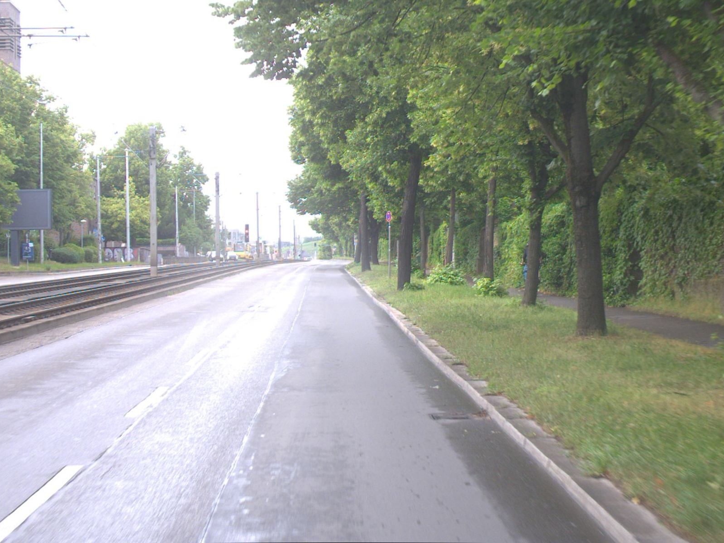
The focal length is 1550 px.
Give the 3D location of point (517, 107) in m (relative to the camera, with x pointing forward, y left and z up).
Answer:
(27.92, -2.79, 2.93)

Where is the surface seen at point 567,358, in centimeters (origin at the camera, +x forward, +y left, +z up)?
(1774, -234, -99)

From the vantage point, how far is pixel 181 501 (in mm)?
9131

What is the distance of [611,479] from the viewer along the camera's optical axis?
9.45 meters

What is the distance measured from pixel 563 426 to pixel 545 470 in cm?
147

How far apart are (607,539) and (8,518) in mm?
3229

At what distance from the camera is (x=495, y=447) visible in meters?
11.5

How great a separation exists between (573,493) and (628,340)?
463 inches

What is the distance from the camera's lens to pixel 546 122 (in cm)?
2900

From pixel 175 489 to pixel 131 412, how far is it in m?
4.23

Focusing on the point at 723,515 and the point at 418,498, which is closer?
the point at 723,515

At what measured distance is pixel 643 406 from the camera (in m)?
12.5

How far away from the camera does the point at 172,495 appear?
30.6 ft

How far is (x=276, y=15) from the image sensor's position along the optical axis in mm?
21840

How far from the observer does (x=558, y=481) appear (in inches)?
390

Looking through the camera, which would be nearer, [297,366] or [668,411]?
[668,411]

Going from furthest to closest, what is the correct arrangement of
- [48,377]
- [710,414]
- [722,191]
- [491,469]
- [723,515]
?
[722,191] → [48,377] → [710,414] → [491,469] → [723,515]

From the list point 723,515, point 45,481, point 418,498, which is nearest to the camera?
point 723,515

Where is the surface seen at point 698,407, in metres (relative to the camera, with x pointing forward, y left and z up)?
(12.47, -2.70, -1.08)

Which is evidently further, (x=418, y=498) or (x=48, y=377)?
(x=48, y=377)

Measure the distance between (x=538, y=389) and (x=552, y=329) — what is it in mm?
9560

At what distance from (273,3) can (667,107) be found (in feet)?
19.4

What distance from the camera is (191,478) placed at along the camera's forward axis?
10060mm
